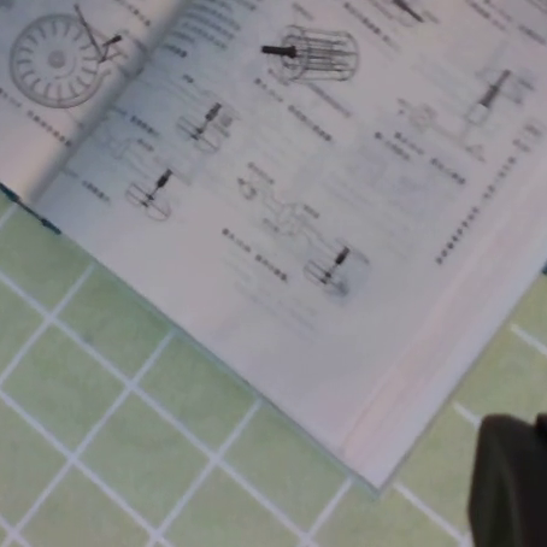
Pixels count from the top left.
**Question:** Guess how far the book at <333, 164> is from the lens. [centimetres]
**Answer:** Approx. 32.1 centimetres

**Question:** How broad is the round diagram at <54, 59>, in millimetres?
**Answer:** Approx. 40 millimetres

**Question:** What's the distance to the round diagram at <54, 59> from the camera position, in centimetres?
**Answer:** Approx. 33.4 centimetres

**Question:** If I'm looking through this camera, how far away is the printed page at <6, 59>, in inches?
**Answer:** Approx. 13.3 inches

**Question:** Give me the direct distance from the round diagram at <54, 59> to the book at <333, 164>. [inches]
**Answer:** Approx. 5.3 inches

